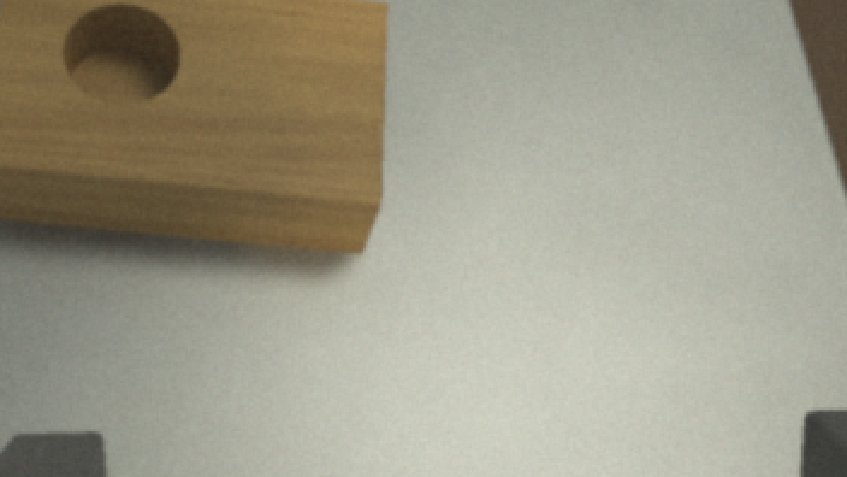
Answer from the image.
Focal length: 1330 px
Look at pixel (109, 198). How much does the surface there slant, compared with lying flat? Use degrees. about 90 deg
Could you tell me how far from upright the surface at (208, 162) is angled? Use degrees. about 90 deg
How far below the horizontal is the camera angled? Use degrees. about 63 deg
